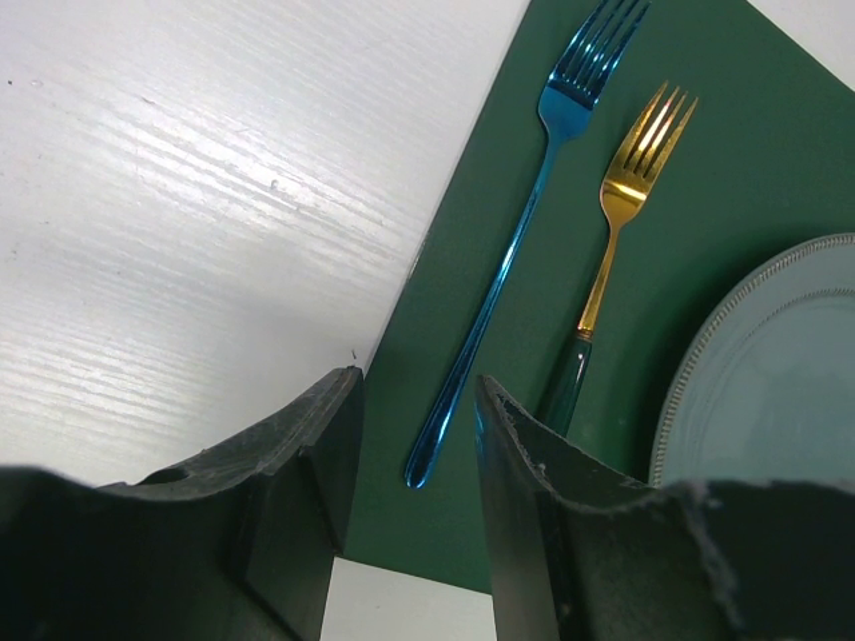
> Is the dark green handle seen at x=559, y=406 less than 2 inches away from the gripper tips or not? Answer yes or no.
No
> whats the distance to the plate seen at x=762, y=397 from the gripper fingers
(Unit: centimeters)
21 centimeters
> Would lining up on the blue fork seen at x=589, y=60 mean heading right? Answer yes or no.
Yes
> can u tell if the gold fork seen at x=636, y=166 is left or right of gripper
Right
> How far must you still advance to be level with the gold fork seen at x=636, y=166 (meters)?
0.12 meters
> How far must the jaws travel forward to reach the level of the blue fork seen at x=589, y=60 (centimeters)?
14 centimeters
